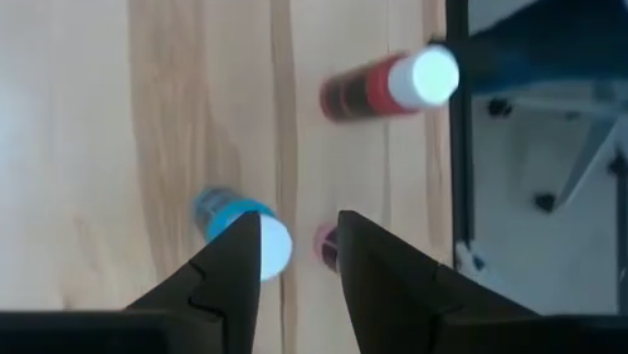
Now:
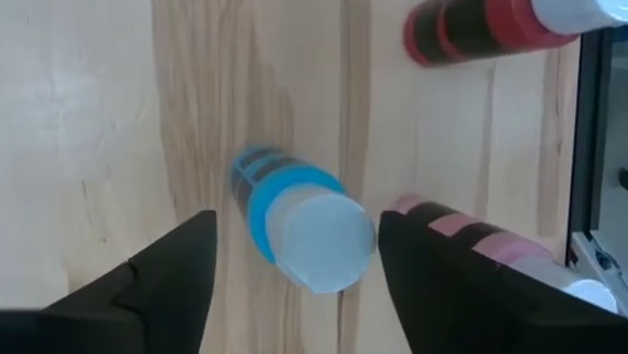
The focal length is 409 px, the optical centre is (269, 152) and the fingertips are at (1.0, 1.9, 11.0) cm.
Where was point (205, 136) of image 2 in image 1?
[173, 181]
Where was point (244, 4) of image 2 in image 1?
[201, 82]
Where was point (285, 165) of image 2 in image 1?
[234, 200]
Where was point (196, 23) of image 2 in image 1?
[166, 97]
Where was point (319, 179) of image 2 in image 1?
[261, 209]
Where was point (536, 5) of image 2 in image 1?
[392, 91]
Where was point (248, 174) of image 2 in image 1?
[208, 207]
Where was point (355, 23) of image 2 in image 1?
[284, 92]
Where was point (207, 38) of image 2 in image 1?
[173, 107]
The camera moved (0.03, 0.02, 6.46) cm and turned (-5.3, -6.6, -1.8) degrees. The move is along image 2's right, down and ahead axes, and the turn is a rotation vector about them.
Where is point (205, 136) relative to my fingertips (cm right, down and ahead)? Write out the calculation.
In image 1: (173, 181)
Lens distortion: small
Without the rotation = (173, 181) rotated by (5.3, 6.6, 1.8) degrees = (222, 141)
Disparity in x = 222 - 205 = 17 px
Pixels from centre = 222 - 269 = -47 px
Depth = (focal length * move right - pixels from centre * move ahead) / disparity = (409 * 0.03 - (-47) * 6.46) / 17 = (12.27 - (-303.62)) / 17 = 315.89 / 17 = 18.6 cm
Right of the camera = (x - centre x) * depth / focal length = (205 - 269) * 18.6 / 409 = -2.9 cm
Down from the camera = (y - centre y) * depth / focal length = (136 - 152) * 18.6 / 409 = -0.7 cm
Offset = (right, down, depth) - fingertips = (-2.9, -0.7, 18.6) - (1.0, 1.9, 11.0) = (-3.9, -2.6, 7.6) cm
Between the fingers? no
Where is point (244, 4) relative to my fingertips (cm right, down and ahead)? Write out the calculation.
In image 1: (201, 82)
Lens distortion: small
Without the rotation = (201, 82) rotated by (5.3, 6.6, 1.8) degrees = (251, 42)
Disparity in y = 42 - 4 = 38 px
Pixels from centre = 42 - 152 = -110 px
Depth = (focal length * move down - pixels from centre * move ahead) / disparity = (409 * 0.02 - (-110) * 6.46) / 38 = (8.18 - (-710.6)) / 38 = 718.78 / 38 = 18.9 cm
Right of the camera = (x - centre x) * depth / focal length = (244 - 269) * 18.9 / 409 = -1.2 cm
Down from the camera = (y - centre y) * depth / focal length = (4 - 152) * 18.9 / 409 = -6.8 cm
Offset = (right, down, depth) - fingertips = (-1.2, -6.8, 18.9) - (1.0, 1.9, 11.0) = (-2.2, -8.7, 7.9) cm
Between the fingers? no
